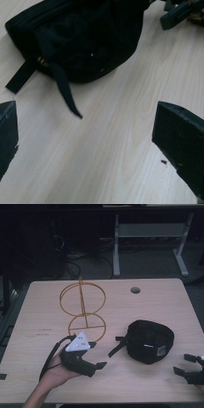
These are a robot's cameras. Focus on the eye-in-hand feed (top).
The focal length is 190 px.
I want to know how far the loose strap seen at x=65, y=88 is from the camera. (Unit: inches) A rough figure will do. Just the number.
7
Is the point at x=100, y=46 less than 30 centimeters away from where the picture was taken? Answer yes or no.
yes
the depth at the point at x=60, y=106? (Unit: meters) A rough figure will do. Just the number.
0.24
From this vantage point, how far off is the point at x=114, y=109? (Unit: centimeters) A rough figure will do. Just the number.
25
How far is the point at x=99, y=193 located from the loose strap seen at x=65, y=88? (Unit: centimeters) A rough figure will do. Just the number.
11
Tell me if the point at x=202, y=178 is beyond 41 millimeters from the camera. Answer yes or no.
yes
